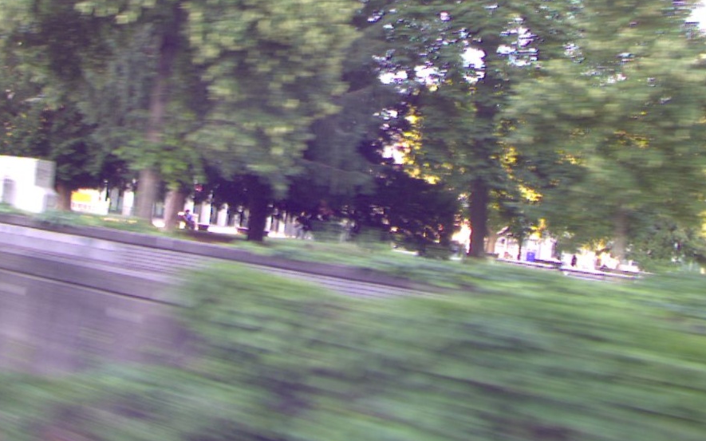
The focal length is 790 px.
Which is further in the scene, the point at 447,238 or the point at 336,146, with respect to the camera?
the point at 447,238

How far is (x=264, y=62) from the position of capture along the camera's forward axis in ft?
40.4

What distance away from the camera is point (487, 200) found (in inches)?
1084

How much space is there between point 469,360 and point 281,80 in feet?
33.8

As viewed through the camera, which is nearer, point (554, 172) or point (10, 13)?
point (10, 13)

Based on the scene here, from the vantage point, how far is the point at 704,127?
1595cm

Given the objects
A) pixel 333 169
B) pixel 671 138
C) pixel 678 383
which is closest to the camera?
pixel 678 383

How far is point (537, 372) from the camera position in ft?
8.82

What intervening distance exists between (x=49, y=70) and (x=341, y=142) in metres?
8.01

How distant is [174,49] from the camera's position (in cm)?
1418

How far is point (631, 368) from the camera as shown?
262 cm

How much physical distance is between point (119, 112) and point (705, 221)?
14521mm

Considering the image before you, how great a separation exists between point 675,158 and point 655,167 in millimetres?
803

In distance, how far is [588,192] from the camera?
15502mm

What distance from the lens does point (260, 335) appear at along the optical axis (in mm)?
3136

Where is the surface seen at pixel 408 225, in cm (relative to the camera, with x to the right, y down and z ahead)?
(219, 21, 3315)

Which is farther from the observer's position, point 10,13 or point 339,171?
point 339,171

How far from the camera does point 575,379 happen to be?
262cm

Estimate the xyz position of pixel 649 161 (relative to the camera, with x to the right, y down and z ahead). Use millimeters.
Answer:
(5338, -1025, 15081)

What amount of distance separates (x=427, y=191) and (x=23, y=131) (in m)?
15.1

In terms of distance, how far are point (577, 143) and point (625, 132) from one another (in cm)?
104

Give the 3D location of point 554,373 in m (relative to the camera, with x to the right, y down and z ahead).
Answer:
(0.66, 0.49, 2.70)

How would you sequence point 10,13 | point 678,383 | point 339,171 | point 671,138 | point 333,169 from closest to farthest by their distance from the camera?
point 678,383
point 10,13
point 671,138
point 333,169
point 339,171
